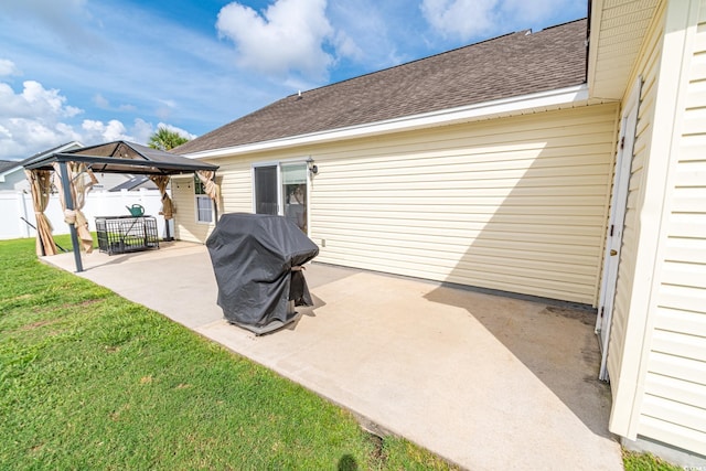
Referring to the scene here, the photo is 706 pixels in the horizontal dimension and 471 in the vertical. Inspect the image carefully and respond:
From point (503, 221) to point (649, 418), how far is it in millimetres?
3134

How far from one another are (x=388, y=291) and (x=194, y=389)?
3.10 m

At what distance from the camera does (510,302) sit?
424cm

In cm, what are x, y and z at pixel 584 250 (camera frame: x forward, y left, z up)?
(393, -311, -21)

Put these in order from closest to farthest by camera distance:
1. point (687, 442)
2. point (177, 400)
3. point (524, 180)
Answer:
point (687, 442)
point (177, 400)
point (524, 180)

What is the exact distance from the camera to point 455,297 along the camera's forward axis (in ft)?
14.8

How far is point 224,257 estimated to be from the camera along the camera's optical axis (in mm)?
3287

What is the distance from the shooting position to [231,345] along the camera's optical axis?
2.97m

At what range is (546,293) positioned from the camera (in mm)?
4211

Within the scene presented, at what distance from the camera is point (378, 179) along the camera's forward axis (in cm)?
563

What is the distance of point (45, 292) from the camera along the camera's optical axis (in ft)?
15.1

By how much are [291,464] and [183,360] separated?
1.64 metres

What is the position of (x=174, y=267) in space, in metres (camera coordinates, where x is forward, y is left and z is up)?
(6.36, 3.88, -0.70)

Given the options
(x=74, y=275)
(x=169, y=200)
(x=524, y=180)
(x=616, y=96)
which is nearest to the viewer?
(x=616, y=96)

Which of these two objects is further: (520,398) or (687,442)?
(520,398)

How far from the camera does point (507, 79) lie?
14.9 ft

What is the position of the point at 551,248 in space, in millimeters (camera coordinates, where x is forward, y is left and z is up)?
(4152, -2818, -188)

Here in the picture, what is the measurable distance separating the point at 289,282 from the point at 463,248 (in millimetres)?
3049

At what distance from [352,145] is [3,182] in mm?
21973

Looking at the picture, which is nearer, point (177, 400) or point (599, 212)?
point (177, 400)

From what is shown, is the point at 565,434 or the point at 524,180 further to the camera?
the point at 524,180

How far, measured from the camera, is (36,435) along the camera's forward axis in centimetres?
183

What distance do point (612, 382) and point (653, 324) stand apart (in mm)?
697
